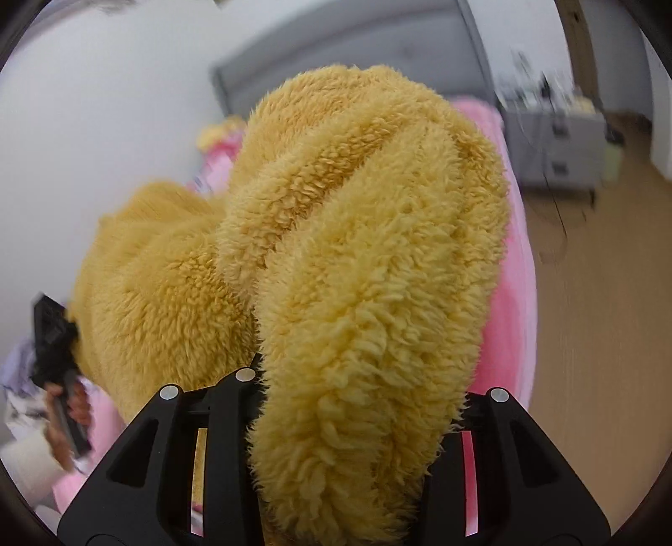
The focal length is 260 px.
Checking: how far is point [251, 99] from my camera right now (cm)? Answer: 136.8 cm
Is the camera closer to point [494, 85] than to point [166, 117]? (yes/no) Answer: yes
Is point [181, 80] out past 59 cm from the camera? (yes/no) Answer: yes
Please determine how far apart point [153, 112] and point [251, 99] are. I need it in cm. Answer: 64.4 cm
Distance of point [153, 112] from the lens (cm)? Answer: 101.7 cm
Depth estimate for point [208, 152], please. I need it in cm. Answer: 139.2 cm
What's the camera's distance to point [548, 240] (cm)? Answer: 76.1 cm
